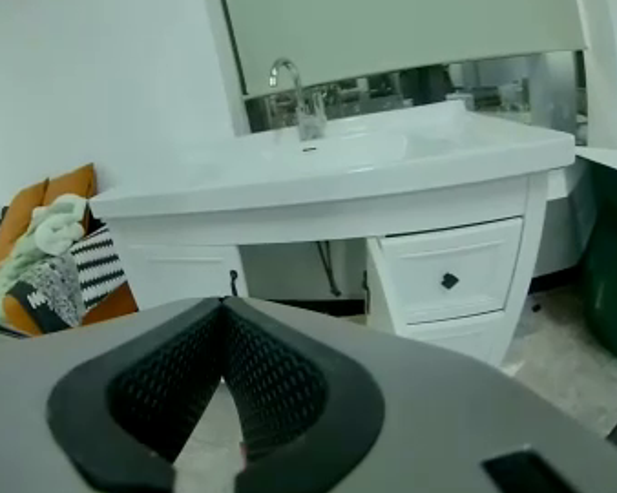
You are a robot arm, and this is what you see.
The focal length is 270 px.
The estimated depth of the spot at x=313, y=293 from the camera is 115.6 cm.
Measured from the camera, the farther of the spot at x=125, y=260 and the spot at x=400, y=196 is the spot at x=125, y=260.
In this photo, of the spot at x=375, y=340 and the spot at x=70, y=311, the one closer to the camera is the spot at x=375, y=340.
The spot at x=165, y=53 is at a depth of 75.0 cm.
Straight-line distance, the spot at x=165, y=53 to the spot at x=125, y=260: 77.4 cm.
Relative to the camera, the spot at x=132, y=61 sits at a depth of 75.8 cm.
The direct distance between the spot at x=70, y=311 and the spot at x=132, y=61 works out to 99.4 cm.
